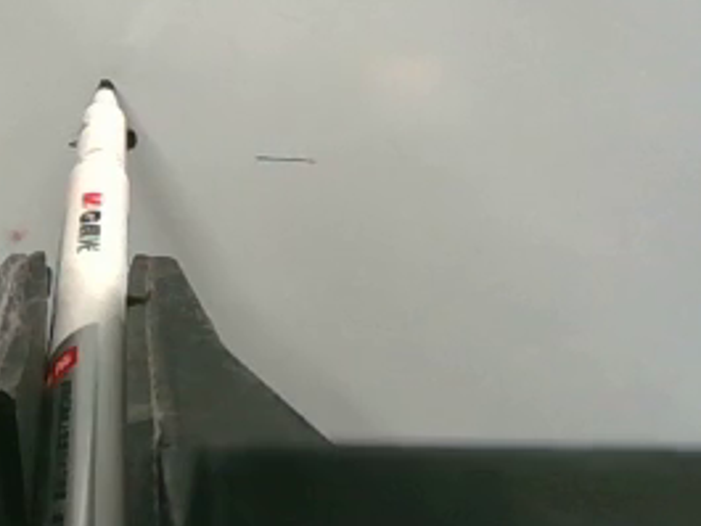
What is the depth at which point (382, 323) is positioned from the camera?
242 millimetres

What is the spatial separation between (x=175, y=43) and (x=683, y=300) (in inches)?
4.23

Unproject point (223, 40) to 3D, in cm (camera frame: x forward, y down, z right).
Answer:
(20.2, -4.0, -2.3)

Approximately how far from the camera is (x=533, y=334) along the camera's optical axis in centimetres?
24.0

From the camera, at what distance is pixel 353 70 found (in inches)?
8.03

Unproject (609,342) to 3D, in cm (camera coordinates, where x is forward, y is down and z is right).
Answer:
(24.0, 1.5, 4.9)

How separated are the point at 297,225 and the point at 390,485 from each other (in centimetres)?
19.3

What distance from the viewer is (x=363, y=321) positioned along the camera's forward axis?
9.54 inches

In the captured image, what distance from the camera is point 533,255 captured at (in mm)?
227

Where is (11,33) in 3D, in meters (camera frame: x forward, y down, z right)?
(0.203, -0.042, -0.062)

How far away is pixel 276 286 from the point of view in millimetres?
238

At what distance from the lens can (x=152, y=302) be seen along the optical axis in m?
0.120

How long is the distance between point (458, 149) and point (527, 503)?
18.0 centimetres

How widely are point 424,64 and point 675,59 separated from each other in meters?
0.041

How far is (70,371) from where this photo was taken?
0.381 feet

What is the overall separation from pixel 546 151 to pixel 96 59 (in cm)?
8.3

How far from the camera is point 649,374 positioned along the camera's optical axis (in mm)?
244
